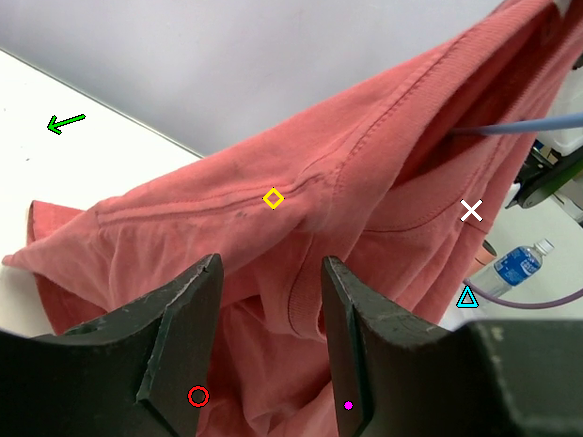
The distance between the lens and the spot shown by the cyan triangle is 34.6 inches.
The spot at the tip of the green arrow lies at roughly 18.4 inches from the camera.
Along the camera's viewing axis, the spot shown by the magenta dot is 3.3 inches out.
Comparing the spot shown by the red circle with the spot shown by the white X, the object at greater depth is the spot shown by the white X.
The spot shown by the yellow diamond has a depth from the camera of 6.5 inches.
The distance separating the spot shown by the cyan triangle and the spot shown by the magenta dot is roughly 35.5 inches.
